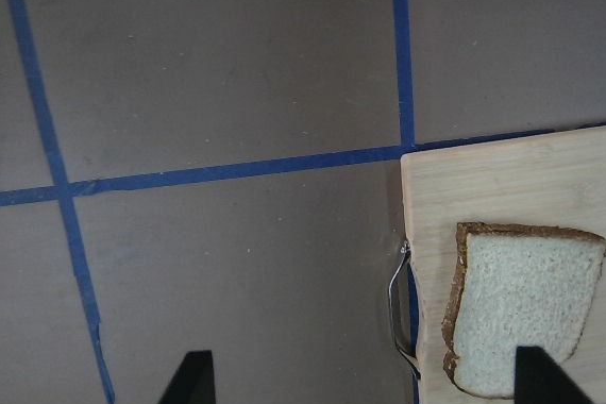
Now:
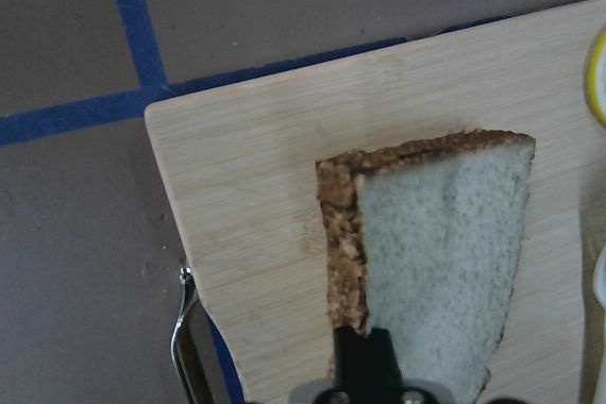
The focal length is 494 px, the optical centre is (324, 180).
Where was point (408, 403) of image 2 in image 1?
on the gripper
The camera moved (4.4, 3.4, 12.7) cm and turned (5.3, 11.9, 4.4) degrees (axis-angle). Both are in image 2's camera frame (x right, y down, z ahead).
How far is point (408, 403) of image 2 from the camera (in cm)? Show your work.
Match in image 1: it moves with the camera, so can't triangulate
Depth by eye ≈ 11.1 cm
